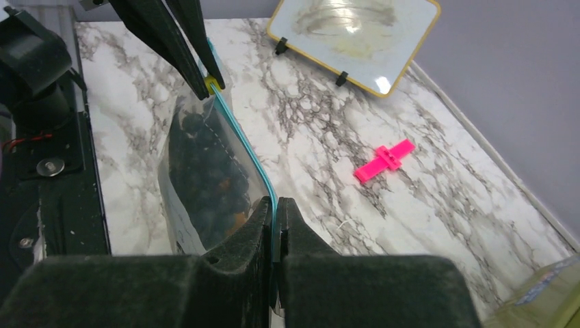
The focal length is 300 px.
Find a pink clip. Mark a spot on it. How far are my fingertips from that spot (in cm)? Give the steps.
Where the fingertips would meet: pixel (278, 202), depth ≈ 14.9 cm
Pink clip: pixel (387, 160), depth ≈ 52.5 cm
Ahead = object depth - fingertip depth = 52.5 - 14.9 = 37.6 cm
Right of the fingertips ≈ 17.6 cm
Down from the fingertips ≈ -2.7 cm
Straight-line distance = sqrt(ahead^2 + right^2 + down^2) = sqrt(37.6^2 + 17.6^2 + (-2.7)^2) = 41.6 cm
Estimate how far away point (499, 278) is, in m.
0.460
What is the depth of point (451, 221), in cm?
49.9
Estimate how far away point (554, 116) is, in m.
0.548
